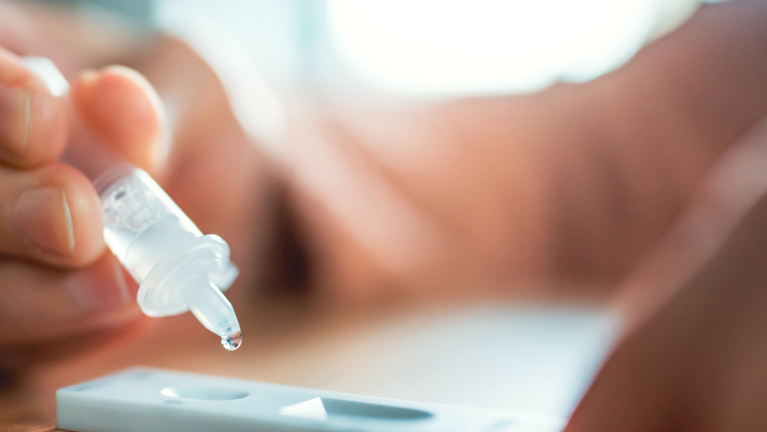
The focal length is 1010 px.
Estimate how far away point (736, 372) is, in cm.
9.0
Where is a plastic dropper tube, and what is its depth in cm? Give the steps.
Position in the image: (153, 235)
Opposite edges: (24, 58), (238, 347)
Size in pixels = sqrt((238 - 24)^2 + (347 - 58)^2) = 360 px
True size ≈ 4.7 cm
Depth = focal length * true size / size in pixels = 1010 * 4.7 / 360 = 13.2 cm
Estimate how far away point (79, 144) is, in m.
0.149
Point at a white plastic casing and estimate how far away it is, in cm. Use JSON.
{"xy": [319, 426], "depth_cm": 11.3}
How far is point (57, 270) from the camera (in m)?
0.150
